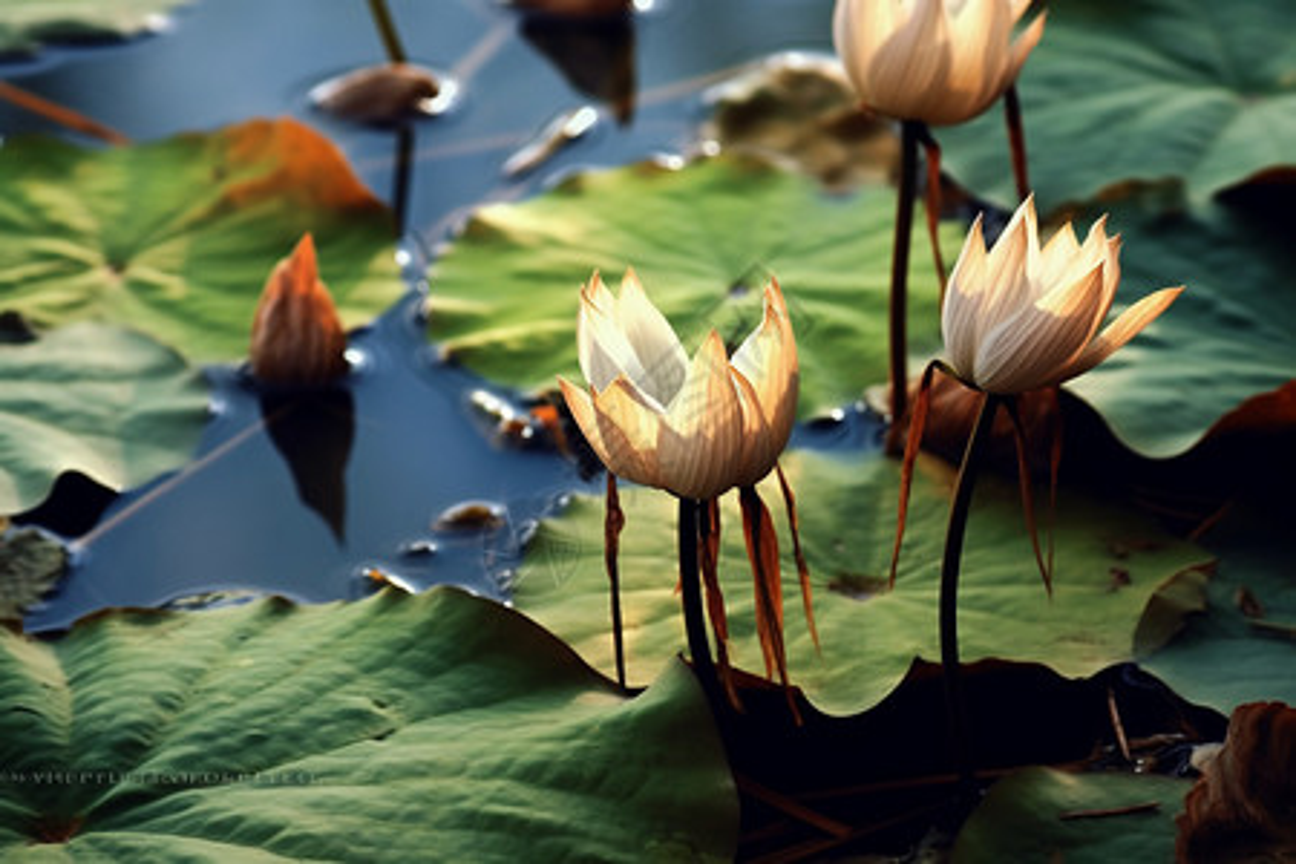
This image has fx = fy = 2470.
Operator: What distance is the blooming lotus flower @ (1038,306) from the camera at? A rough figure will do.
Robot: 1.0 meters.
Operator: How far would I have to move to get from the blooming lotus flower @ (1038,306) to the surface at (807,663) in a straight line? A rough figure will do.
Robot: 0.2 meters.
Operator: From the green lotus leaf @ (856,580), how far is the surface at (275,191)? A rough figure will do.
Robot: 0.5 meters.
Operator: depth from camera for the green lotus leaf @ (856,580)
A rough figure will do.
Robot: 1.2 meters.
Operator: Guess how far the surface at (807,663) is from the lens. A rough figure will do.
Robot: 1.2 meters.
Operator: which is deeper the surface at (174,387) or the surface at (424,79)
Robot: The surface at (424,79).
